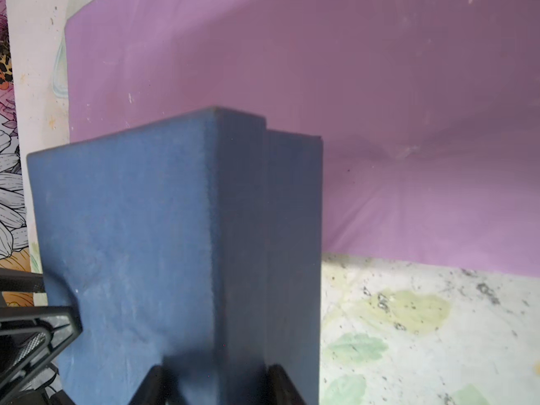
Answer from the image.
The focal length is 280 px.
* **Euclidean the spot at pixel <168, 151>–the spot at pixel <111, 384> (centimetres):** 10
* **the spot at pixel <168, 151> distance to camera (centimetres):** 7
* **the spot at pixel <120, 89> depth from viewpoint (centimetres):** 33
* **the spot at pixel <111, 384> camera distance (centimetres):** 10
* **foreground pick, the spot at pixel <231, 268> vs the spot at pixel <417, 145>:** spot at pixel <231, 268>
